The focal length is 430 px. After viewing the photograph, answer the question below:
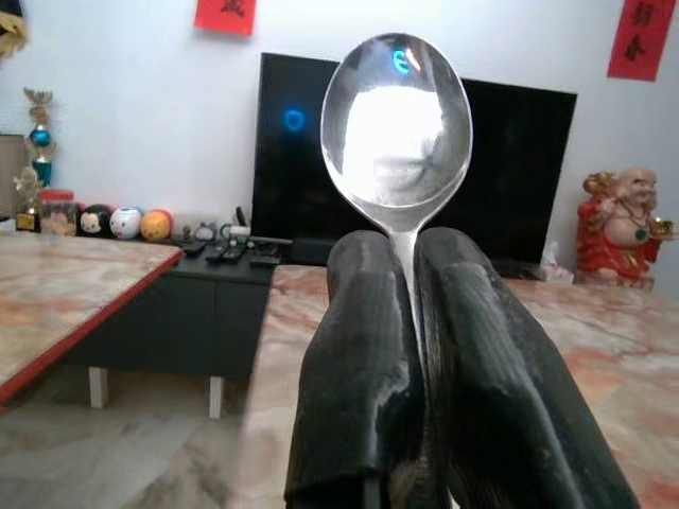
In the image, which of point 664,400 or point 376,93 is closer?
point 376,93

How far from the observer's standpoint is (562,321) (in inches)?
28.01

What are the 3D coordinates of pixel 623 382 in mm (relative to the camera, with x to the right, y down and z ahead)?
(356, 165, 517)

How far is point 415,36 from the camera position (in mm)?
115

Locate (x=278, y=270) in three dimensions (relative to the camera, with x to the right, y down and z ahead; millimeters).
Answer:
(-114, 44, 846)

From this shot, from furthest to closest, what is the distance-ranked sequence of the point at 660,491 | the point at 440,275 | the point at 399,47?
the point at 660,491, the point at 399,47, the point at 440,275

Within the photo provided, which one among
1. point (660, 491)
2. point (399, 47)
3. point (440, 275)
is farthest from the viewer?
point (660, 491)

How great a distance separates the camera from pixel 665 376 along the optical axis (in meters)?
0.54

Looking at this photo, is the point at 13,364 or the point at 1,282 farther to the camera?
the point at 1,282

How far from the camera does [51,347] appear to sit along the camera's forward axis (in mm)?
475

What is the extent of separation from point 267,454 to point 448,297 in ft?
1.08

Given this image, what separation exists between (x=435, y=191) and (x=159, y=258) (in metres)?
0.84

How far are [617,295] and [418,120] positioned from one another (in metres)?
1.01

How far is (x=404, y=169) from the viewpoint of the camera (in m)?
0.12

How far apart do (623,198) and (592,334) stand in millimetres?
1055

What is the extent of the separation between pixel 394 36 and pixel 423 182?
0.04 metres

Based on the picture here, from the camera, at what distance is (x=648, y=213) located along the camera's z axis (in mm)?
1487

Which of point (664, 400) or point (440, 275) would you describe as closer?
point (440, 275)

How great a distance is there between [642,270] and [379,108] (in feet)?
5.81

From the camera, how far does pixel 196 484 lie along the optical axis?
1215 mm

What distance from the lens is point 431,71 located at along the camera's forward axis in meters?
0.12

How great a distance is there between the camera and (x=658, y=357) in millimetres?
597

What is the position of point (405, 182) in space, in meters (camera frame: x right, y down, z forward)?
(0.019, -0.018, 0.114)
